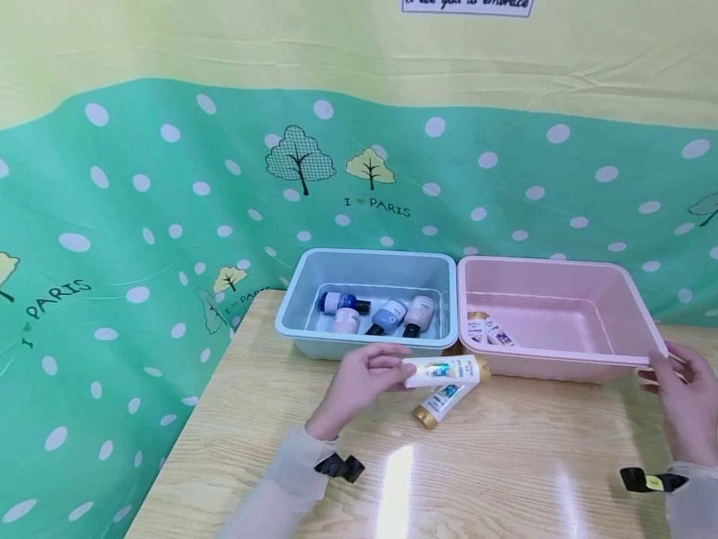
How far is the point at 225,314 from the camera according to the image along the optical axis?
77.6 centimetres

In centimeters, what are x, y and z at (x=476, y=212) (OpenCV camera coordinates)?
(19.0, -10.2, 55.0)

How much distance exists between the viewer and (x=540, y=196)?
1.664 ft

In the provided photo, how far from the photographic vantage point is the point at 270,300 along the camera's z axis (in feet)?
2.637

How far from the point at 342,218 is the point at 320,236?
7.1cm

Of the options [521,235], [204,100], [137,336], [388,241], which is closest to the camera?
[204,100]

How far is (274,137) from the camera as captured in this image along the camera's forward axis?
19.89 inches

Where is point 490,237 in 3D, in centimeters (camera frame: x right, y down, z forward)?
(23.0, -6.1, 59.4)

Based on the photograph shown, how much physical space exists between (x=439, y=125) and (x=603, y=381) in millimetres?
547

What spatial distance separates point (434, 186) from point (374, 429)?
0.439m

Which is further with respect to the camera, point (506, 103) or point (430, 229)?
point (430, 229)

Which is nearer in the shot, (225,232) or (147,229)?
(147,229)

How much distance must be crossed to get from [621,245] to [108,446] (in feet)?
2.754

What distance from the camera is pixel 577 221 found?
1.729 feet

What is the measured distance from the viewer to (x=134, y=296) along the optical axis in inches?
18.83

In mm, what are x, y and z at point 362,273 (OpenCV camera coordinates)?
(8, 9, 736)

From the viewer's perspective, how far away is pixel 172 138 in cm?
52.5

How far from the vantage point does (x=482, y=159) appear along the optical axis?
0.481 meters

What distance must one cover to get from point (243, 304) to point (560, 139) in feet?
2.279

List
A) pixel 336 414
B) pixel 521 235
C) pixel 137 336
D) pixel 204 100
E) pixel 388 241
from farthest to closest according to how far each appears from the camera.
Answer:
pixel 388 241 > pixel 521 235 > pixel 137 336 > pixel 204 100 > pixel 336 414

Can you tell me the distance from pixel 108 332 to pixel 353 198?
411 mm

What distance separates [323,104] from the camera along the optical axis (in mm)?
467

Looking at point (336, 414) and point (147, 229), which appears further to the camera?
point (147, 229)
